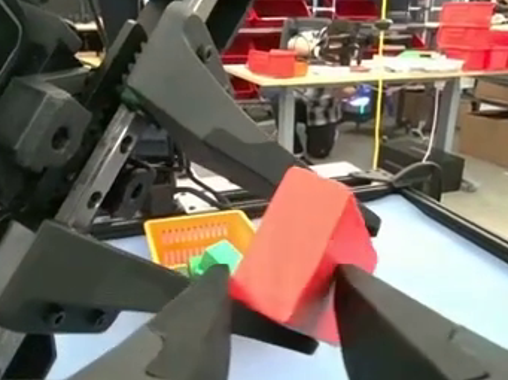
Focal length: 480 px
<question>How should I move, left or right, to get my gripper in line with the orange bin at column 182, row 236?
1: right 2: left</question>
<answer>2</answer>
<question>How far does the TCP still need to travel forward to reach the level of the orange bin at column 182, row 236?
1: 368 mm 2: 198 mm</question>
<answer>1</answer>
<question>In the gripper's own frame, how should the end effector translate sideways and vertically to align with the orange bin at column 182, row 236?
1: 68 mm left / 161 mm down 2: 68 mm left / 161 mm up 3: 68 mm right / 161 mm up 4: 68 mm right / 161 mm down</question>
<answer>1</answer>
